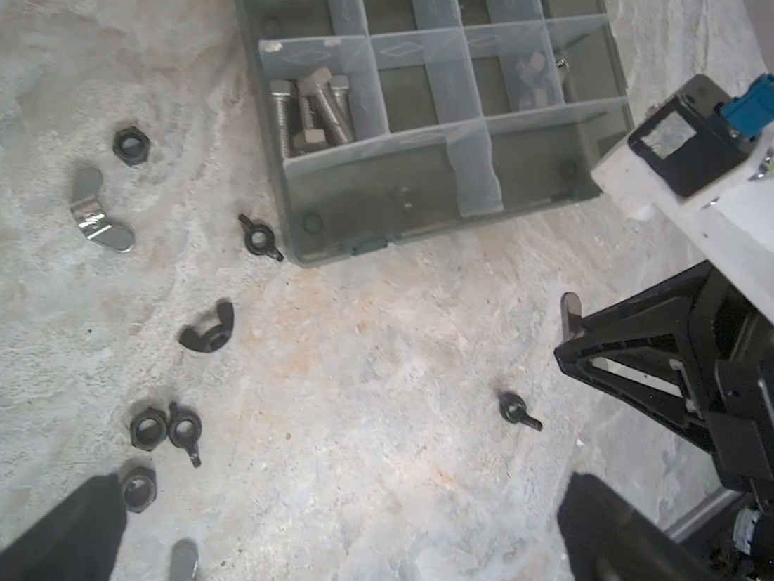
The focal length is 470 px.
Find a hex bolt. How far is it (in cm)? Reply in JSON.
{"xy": [312, 86], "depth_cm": 31.8}
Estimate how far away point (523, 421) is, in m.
0.373
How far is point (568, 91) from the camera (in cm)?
41.7
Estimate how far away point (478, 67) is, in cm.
40.8
